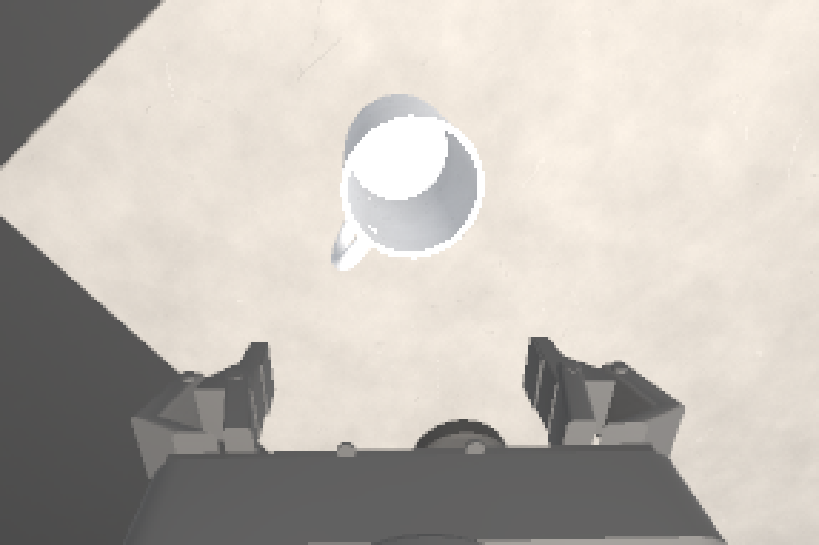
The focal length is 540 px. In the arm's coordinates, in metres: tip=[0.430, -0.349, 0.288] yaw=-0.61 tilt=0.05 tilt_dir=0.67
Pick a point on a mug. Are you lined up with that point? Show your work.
Mug: at (406, 181)
Going straight down, the gripper lands at: (376, 198)
Gap right in the image ≈ 0.021 m
Gap up in the image ≈ 0.014 m
Image right, in the arm's axes = (cos(yaw), sin(yaw)) = (cos(-0.61), sin(-0.61)) = (0.820, -0.573)
Image up, in the arm's axes = (-sin(yaw), cos(yaw)) = (0.573, 0.820)
Move = gap right × image right + gap up × image up = 0.021 × (0.820, -0.573) + 0.014 × (0.573, 0.820) = (0.025, -0.001) m
Goal = tip + move = (0.430, -0.349) + (0.025, -0.001) = (0.455, -0.350) m
Distance to move = √(0.025² + (-0.001)²) = 0.025 m
Lined up (within 0.02 m)? 0.025 ≥ 0.02, so no
